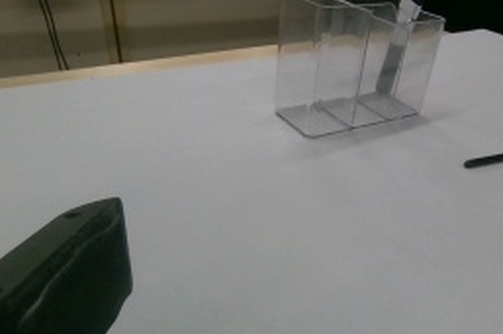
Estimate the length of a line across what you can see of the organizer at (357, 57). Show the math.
True span: about 13.1 cm
Opposite edges: (278, 61), (433, 61)
Span in the image = 433 - 278 = 155 px
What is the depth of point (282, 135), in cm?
33.8
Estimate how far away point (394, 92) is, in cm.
35.5
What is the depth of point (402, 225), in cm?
25.6
